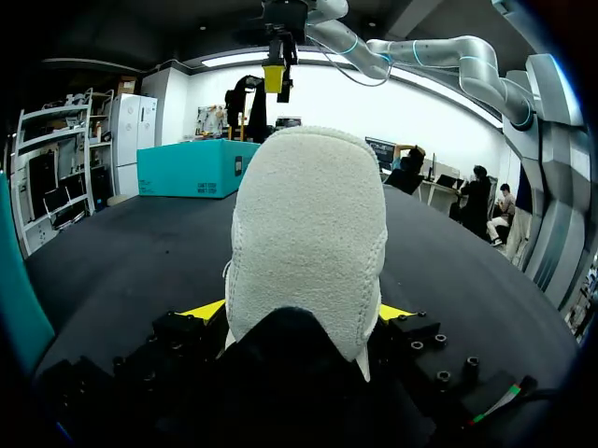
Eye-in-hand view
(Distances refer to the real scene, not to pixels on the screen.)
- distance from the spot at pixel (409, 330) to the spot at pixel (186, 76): 4305 mm
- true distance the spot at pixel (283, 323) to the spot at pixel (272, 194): 46 mm
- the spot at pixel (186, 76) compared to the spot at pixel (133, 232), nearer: the spot at pixel (133, 232)
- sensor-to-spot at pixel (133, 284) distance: 140 mm
